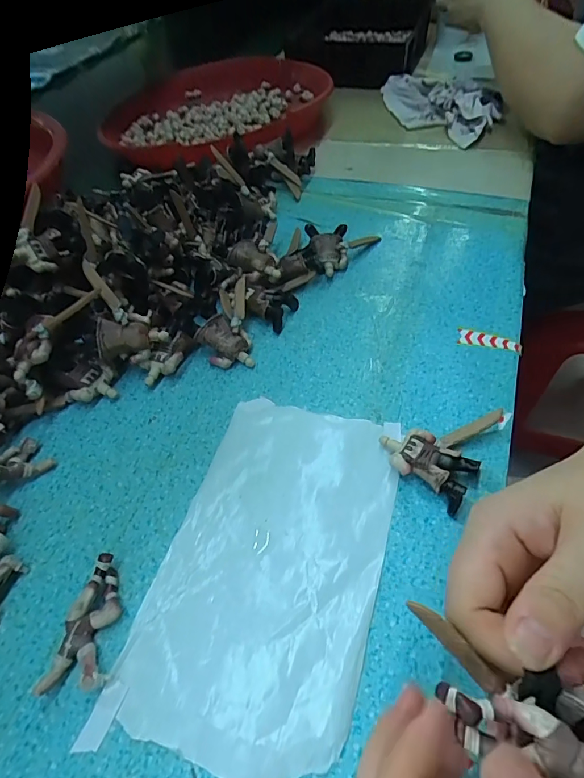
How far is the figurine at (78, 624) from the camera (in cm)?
22.5
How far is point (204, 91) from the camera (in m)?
0.544
